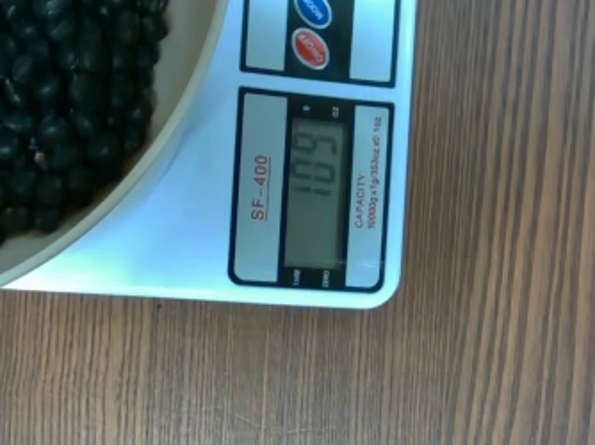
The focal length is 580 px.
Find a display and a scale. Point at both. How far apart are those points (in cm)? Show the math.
Display: pixel (316, 177), depth ~ 20.2 cm
Scale: pixel (264, 225), depth ~ 20.0 cm
Gap in the image plane ~ 2.5 cm
Depth gap = 20.2 - 20.0 = 0.2 cm
Straight-line distance = sqrt(gap in the image plane**2 + depth gap**2) = sqrt(2.5**2 + 0.2**2) = 2.5 cm
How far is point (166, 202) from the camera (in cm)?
19.6
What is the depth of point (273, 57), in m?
0.198
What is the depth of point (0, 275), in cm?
11.7
